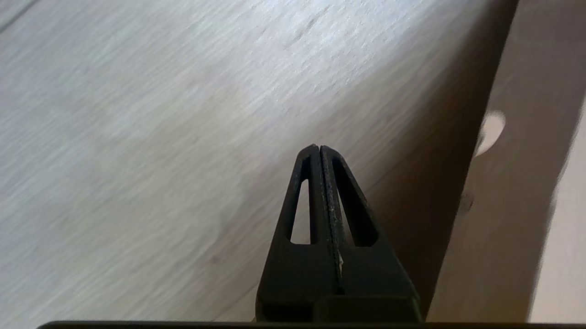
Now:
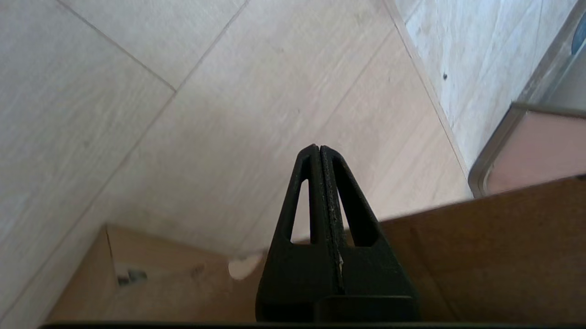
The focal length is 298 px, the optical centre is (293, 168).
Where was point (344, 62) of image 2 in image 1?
out of view
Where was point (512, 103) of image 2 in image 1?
out of view
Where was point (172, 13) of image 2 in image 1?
out of view
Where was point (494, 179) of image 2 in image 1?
out of view
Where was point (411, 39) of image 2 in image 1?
out of view
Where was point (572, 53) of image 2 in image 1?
out of view
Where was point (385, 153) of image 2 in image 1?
out of view
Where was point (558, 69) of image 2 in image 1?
out of view
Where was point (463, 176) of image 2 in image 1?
out of view
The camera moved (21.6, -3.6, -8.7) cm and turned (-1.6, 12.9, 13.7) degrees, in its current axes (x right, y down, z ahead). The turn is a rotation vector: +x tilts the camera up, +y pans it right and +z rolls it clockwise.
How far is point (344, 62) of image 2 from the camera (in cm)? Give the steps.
Same point in image 1: out of view, so can't triangulate
Estimated depth ≈ 45.8 cm
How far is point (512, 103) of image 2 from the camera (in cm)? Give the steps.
Same point in image 1: out of view, so can't triangulate
Estimated depth ≈ 81.7 cm
